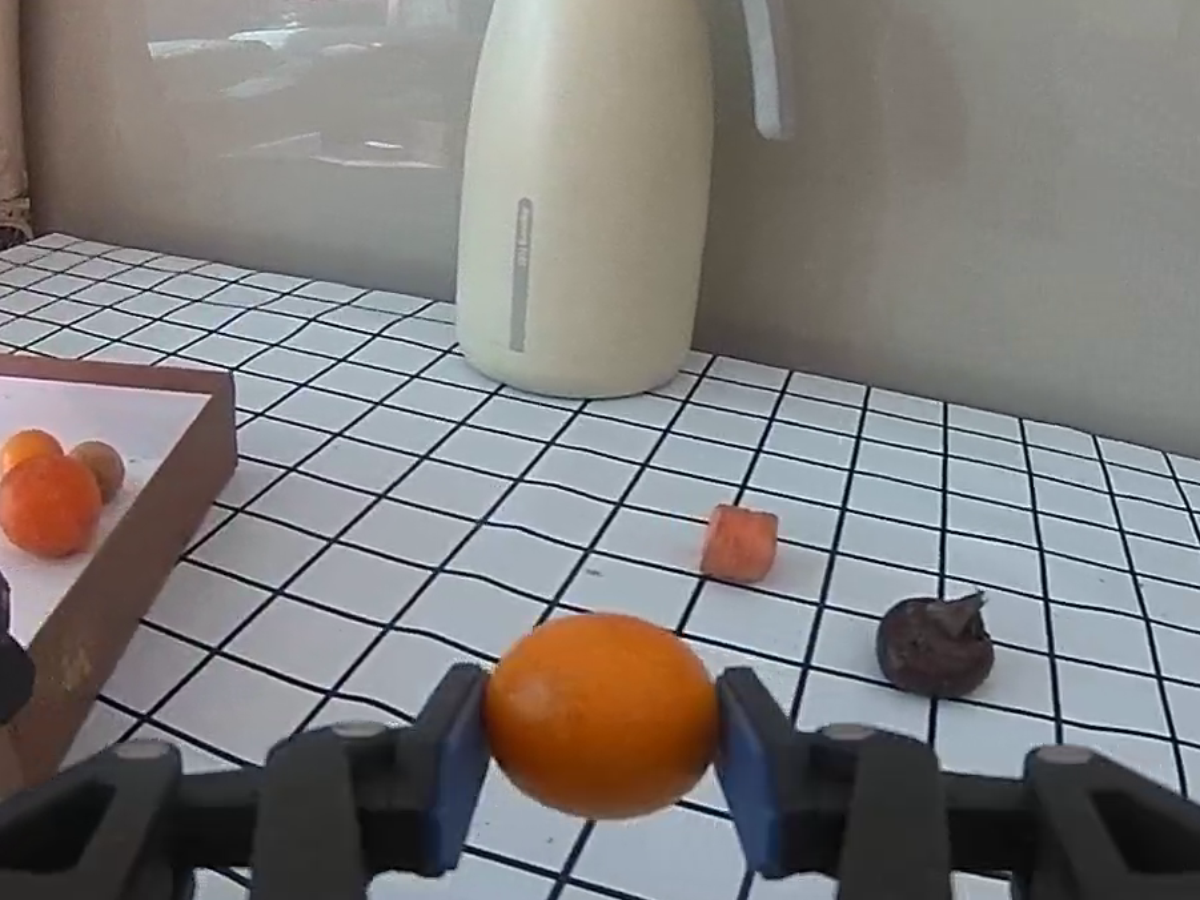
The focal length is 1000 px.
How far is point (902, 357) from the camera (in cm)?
59.4
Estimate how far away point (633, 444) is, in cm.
48.7
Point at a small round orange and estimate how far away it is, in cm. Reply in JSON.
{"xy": [602, 712], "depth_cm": 12.8}
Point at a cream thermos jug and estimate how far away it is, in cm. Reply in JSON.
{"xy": [588, 141], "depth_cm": 46.7}
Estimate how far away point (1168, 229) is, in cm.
51.0
